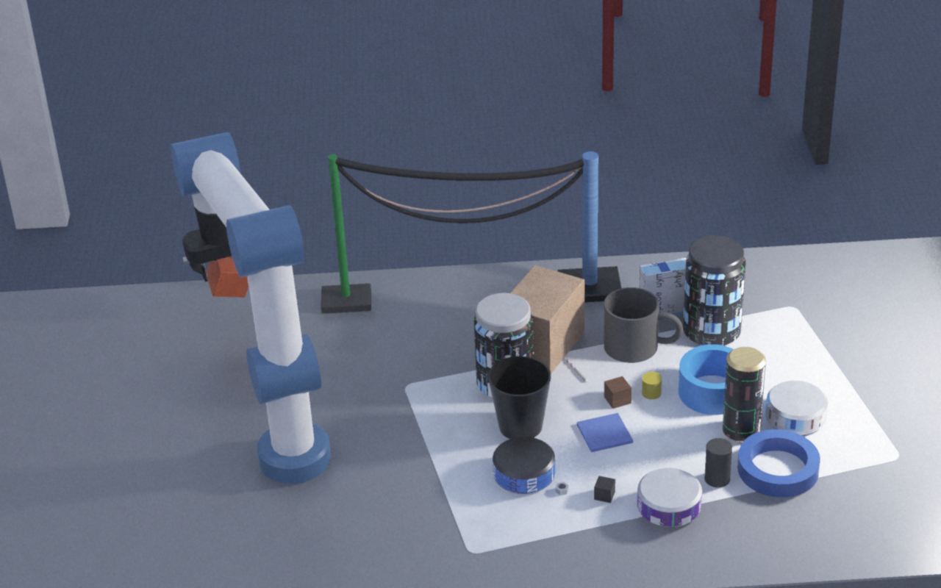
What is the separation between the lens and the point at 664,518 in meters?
2.39

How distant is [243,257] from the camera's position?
89.99 inches

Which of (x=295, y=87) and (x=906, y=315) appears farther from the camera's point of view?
(x=295, y=87)

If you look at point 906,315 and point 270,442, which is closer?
point 270,442

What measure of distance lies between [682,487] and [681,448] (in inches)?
4.77

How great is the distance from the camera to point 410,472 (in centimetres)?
250.7

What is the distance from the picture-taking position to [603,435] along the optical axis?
8.346 ft

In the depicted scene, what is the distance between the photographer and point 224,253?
267.3cm

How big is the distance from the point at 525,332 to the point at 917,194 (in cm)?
178.8

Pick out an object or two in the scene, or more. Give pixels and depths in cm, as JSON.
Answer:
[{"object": "cylinder", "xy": [651, 385], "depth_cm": 259.4}, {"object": "mug", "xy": [634, 325], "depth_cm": 263.5}]

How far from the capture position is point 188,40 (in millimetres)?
4749

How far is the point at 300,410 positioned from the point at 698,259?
2.026ft

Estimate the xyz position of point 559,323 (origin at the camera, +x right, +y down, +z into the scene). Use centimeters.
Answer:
(12.9, 4.2, 263.8)

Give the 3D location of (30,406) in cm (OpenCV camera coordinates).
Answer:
(-63.8, 16.2, 264.9)

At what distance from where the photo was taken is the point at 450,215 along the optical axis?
406.5 centimetres

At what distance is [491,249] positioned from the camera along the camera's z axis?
3957 millimetres

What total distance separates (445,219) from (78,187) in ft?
5.64

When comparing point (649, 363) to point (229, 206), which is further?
point (649, 363)
